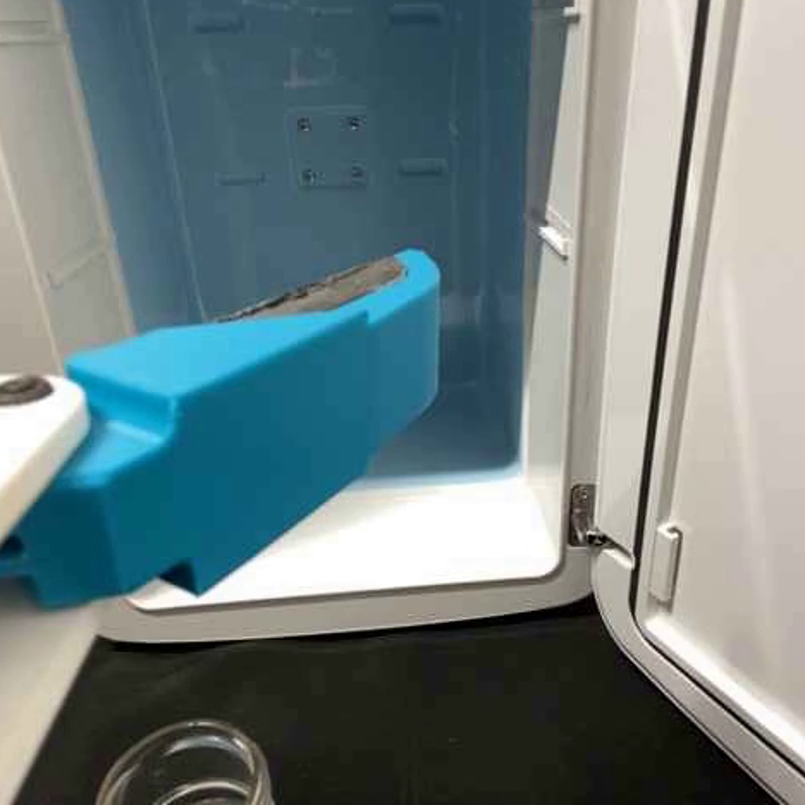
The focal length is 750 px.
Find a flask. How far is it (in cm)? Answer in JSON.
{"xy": [191, 766], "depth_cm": 29.1}
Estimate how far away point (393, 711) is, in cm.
32.4
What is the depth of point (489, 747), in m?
0.307
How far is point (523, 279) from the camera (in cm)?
37.7
